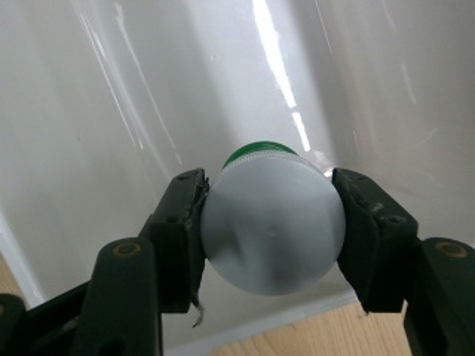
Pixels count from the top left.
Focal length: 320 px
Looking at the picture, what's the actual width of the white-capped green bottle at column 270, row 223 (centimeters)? 4.0 cm
